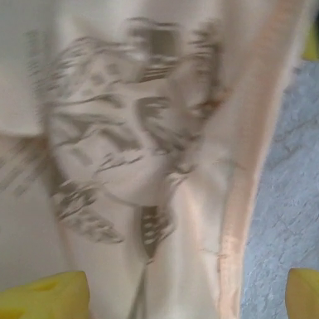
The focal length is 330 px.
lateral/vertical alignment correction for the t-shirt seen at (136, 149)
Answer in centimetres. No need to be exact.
2 centimetres to the left, 1 centimetre up
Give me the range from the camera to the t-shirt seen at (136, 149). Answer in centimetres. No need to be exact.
approximately 15 centimetres
